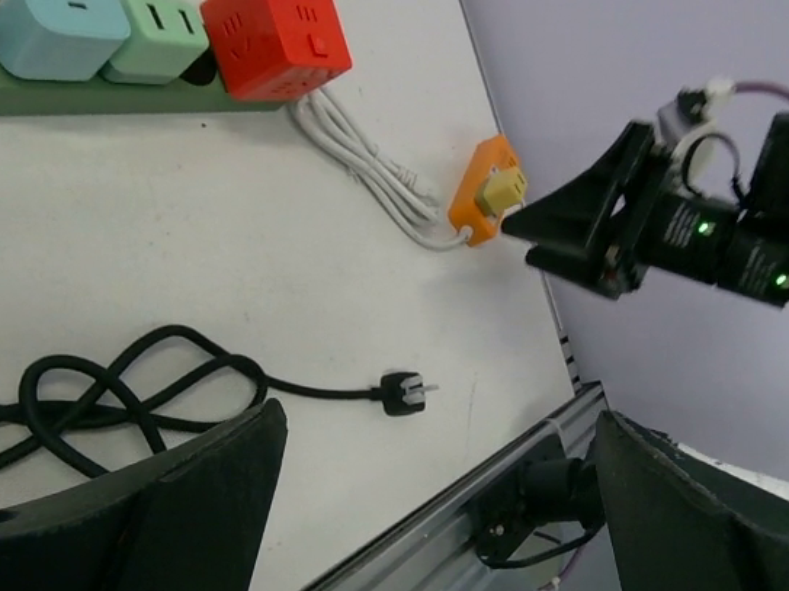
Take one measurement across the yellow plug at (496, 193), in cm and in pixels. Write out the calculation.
Real size ≈ 5.6 cm
Edge pixels: (478, 206), (523, 177)
Size in the image = √((523 - 478)² + (206 - 177)²) = 54 px
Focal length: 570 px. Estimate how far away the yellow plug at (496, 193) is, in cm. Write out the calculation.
Distance = focal length × real size / size in the image = 570 × 5.6 / 54 = 59.1 cm
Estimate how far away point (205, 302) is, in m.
0.355
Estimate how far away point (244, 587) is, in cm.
12.3
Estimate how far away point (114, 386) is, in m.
0.277
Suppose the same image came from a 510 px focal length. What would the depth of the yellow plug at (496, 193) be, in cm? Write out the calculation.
Distance = focal length × real size / size in the image = 510 × 5.6 / 54 = 52.9 cm
